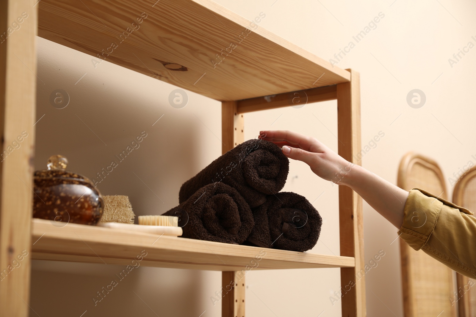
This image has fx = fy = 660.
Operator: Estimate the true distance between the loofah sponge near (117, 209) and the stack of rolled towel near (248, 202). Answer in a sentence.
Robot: Taking depth into account, the loofah sponge near (117, 209) and the stack of rolled towel near (248, 202) are 27.0 centimeters apart.
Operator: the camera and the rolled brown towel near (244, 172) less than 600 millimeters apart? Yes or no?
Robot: no
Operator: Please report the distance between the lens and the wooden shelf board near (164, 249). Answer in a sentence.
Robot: From the lens, the wooden shelf board near (164, 249) is about 111.9 centimeters away.
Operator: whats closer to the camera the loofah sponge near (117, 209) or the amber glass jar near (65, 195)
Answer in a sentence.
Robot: Looking at the loofah sponge near (117, 209) and the amber glass jar near (65, 195), what sits nearer the lens is the amber glass jar.
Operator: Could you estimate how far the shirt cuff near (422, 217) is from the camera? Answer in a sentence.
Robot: The estimated depth of the shirt cuff near (422, 217) from the camera is 153.8 centimeters.
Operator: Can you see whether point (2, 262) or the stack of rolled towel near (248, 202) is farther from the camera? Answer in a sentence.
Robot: Of point (2, 262) and the stack of rolled towel near (248, 202), the one sitting further away is the stack of rolled towel near (248, 202).
